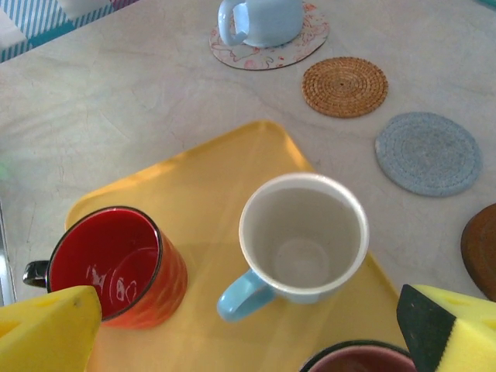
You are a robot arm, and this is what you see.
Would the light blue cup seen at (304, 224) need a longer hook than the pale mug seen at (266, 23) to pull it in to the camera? no
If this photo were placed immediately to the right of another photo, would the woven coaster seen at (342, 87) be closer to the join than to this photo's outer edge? no
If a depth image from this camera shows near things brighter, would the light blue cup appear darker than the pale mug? no
